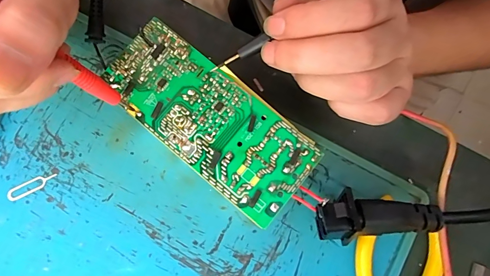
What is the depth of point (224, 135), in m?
0.20
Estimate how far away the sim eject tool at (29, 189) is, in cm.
21.4
